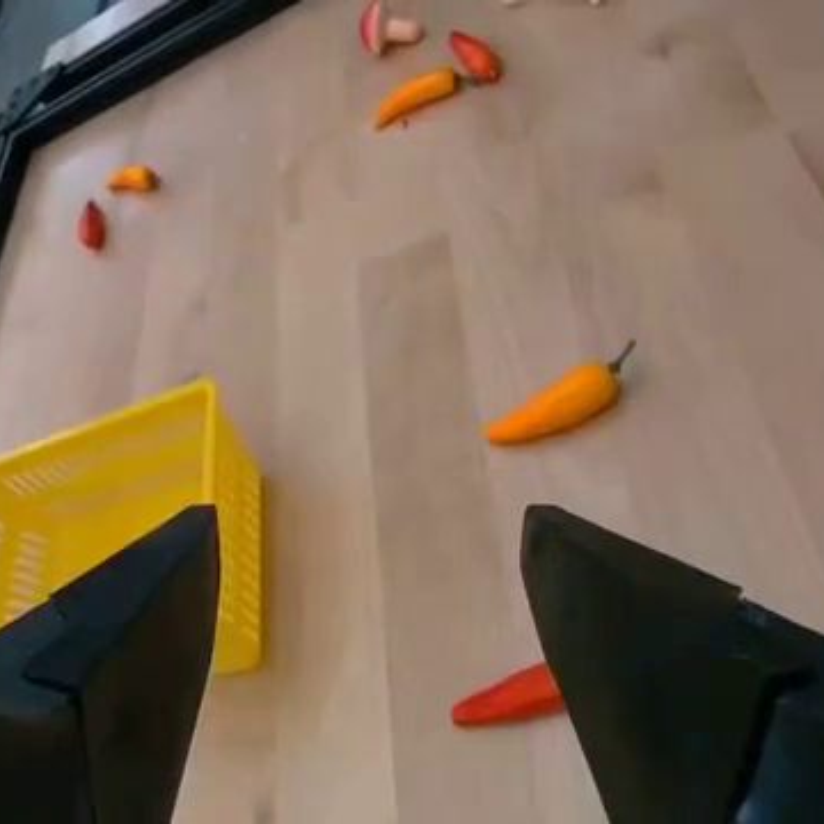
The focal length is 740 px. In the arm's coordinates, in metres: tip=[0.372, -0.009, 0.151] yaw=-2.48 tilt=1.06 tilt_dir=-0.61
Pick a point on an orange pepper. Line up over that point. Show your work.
Orange pepper: at (559, 401)
Where the gripper would land: (595, 757)
Gap right in the image ≈ 0.015 m (measured parallel to the ground, though from here the point appears left of the landing spot)
Gap up in the image ≈ 0.116 m
Image right, in the arm's axes = (cos(yaw), sin(yaw)) = (cos(-2.48), sin(-2.48)) = (-0.789, -0.614)
Image up, in the arm's axes = (-sin(yaw), cos(yaw)) = (0.614, -0.789)
Move = gap right · image right + gap up · image up = 0.015 · (-0.789, -0.614) + 0.116 · (0.614, -0.789) = (0.059, -0.101) m
Goal = tip + move = (0.372, -0.009) + (0.059, -0.101) = (0.431, -0.110) m
Distance to move = √(0.059² + (-0.101)²) = 0.117 m
Lined up before the move (within 0.02 m)? 0.117 ≥ 0.02, so no
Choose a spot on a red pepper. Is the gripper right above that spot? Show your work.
Red pepper: at (511, 692)
Where the gripper would land: (595, 757)
Gap right in the image ≈ -0.020 m
Gap up in the image ≈ 0.020 m
Image right, in the arm's axes = (cos(yaw), sin(yaw)) = (cos(-2.48), sin(-2.48)) = (-0.789, -0.614)
Image up, in the arm's axes = (-sin(yaw), cos(yaw)) = (0.614, -0.789)
Move = gap right · image right + gap up · image up = -0.020 · (-0.789, -0.614) + 0.020 · (0.614, -0.789) = (0.028, -0.004) m
Goal = tip + move = (0.372, -0.009) + (0.028, -0.004) = (0.400, -0.013) m
Distance to move = √(0.028² + (-0.004)²) = 0.028 m
Lined up (within 0.02 m)? 0.028 ≥ 0.02, so no
